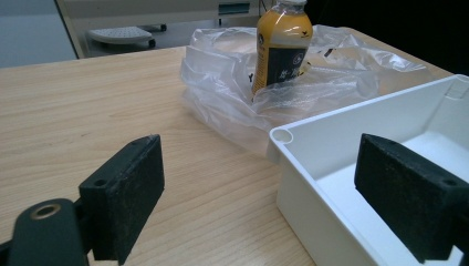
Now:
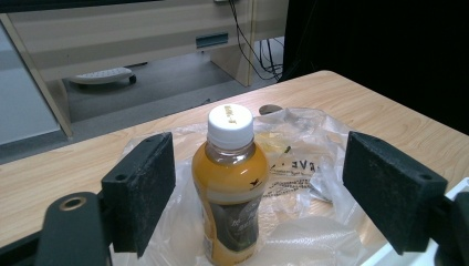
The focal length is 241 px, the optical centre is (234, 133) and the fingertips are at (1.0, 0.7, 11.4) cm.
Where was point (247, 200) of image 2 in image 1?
[297, 46]
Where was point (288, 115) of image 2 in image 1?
[318, 31]
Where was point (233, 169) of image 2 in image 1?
[292, 18]
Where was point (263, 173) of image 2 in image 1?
[310, 29]
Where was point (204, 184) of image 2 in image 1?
[268, 34]
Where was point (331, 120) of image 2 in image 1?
[353, 38]
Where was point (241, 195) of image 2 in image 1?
[294, 41]
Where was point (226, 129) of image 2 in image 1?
out of view
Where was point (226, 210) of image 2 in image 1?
[280, 55]
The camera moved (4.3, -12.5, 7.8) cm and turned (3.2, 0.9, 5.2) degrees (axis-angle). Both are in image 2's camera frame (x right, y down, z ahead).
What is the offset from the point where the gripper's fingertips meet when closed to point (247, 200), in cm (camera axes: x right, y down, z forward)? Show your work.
Same point in image 1: (297, 46)
Lens distortion: small
Without the rotation = (297, 46) rotated by (-3.2, -0.9, -5.2) degrees = (284, 56)
Shift in y = 56 - 200 = -144 px
Pixels from centre = 56 - 133 = -77 px
Depth = (focal length × move down - pixels from centre × move ahead) / shift = (241 × (-12.5) - (-77) × 7.8) / (-144) = (-3012.5 - (-600.6)) / (-144) = -2411.9 / (-144) = 16.7 cm
Right of the camera = (x - centre x) × depth / focal length = (247 - 234) × 16.7 / 241 = 0.9 cm
Down from the camera = (y - centre y) × depth / focal length = (200 - 133) × 16.7 / 241 = 4.6 cm
Offset = (right, down, depth) - fingertips = (0.9, 4.6, 16.7) - (1.0, 0.7, 11.4) = (-0.1, 3.9, 5.3) cm
Between the fingers? no
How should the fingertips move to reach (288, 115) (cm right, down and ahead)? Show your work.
Same point in image 1: (318, 31)
Lens distortion: small
Without the rotation = (318, 31) rotated by (-3.2, -0.9, -5.2) degrees = (303, 40)
Shift in y = 40 - 115 = -75 px
Pixels from centre = 40 - 133 = -93 px
Depth = (focal length × move down - pixels from centre × move ahead) / shift = (241 × (-12.5) - (-93) × 7.8) / (-75) = (-3012.5 - (-725.4)) / (-75) = -2287.1 / (-75) = 30.5 cm
Right of the camera = (x - centre x) × depth / focal length = (288 - 234) × 30.5 / 241 = 6.8 cm
Down from the camera = (y - centre y) × depth / focal length = (115 - 133) × 30.5 / 241 = -2.3 cm
Offset = (right, down, depth) - fingertips = (6.8, -2.3, 30.5) - (1.0, 0.7, 11.4) = (5.8, -3.0, 19.1) cm
Between the fingers? no
